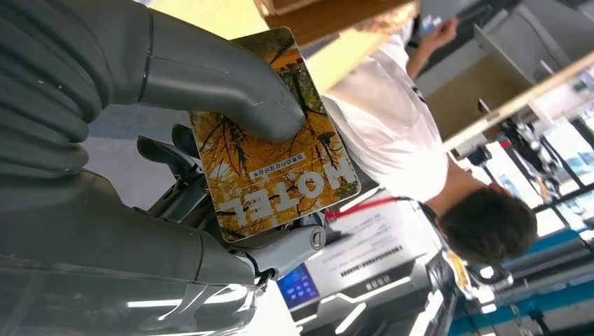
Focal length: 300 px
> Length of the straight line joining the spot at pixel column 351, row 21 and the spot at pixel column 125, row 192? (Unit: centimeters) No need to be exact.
219cm.
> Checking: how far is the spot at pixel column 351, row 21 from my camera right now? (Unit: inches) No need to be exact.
11in.
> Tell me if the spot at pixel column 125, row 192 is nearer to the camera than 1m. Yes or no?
No.
